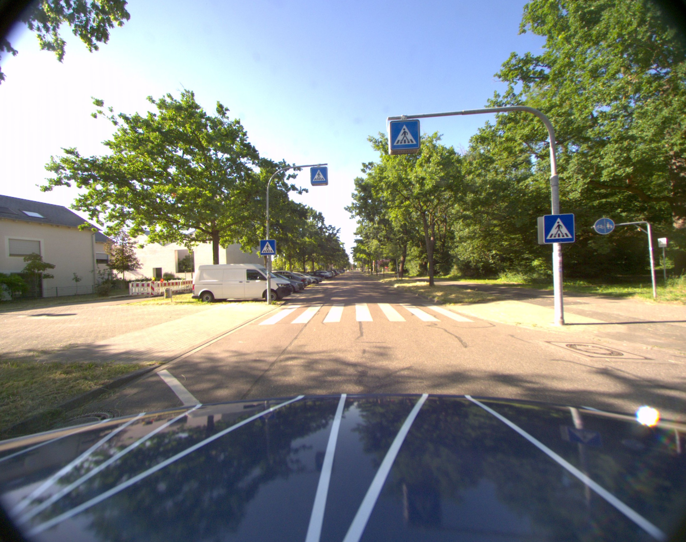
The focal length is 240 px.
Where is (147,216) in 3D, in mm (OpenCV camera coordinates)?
(-10425, -3012, 12754)

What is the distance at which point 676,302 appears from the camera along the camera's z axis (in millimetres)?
8173

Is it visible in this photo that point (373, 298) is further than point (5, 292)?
No

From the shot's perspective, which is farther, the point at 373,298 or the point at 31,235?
the point at 31,235

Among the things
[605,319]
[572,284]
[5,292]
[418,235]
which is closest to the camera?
[605,319]

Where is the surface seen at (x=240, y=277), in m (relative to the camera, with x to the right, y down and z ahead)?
(-5.47, 0.22, 12.69)

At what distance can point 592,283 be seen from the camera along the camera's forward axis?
50.5 ft

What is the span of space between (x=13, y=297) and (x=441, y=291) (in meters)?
34.4

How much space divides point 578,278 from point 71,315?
1170 inches

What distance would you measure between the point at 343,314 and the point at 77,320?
1055 centimetres

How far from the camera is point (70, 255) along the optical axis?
23.9 metres

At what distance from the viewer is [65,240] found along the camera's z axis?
2361 cm

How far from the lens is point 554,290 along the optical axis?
13.1m

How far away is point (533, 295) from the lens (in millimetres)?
12259

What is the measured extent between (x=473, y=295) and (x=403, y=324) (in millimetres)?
7179

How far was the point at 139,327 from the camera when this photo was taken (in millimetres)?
8085

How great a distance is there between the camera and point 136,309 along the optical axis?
38.9ft

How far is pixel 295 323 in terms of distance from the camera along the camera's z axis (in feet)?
26.1

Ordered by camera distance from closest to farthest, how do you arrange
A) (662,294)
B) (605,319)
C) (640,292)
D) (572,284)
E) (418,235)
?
(605,319) < (662,294) < (640,292) < (572,284) < (418,235)

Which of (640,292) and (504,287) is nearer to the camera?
(640,292)

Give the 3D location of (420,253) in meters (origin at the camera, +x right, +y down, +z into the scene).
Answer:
(12.41, -3.24, 39.12)

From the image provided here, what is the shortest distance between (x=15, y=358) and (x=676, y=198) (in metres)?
27.9

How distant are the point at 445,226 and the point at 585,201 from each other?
28064mm
